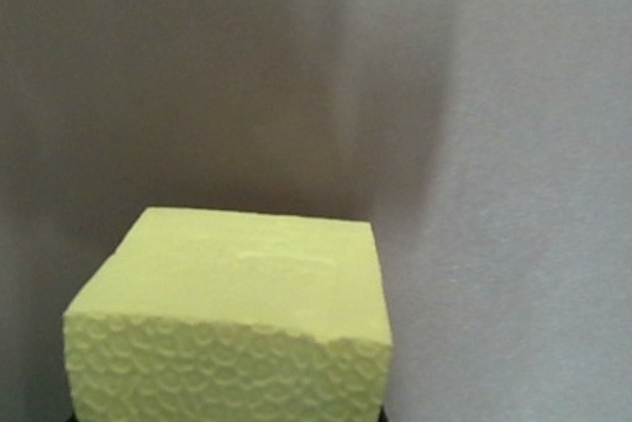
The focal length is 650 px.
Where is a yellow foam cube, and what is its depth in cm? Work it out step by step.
Position in the image: (227, 338)
Endpoints: (71, 390), (384, 390)
Span in the image = 384 - 71 = 313 px
Real span ≈ 5.8 cm
Depth = focal length * real span / span in the image = 650 * 5.8 / 313 = 12.0 cm
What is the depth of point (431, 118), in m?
0.17
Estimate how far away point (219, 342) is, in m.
0.12
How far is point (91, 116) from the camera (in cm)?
18.4
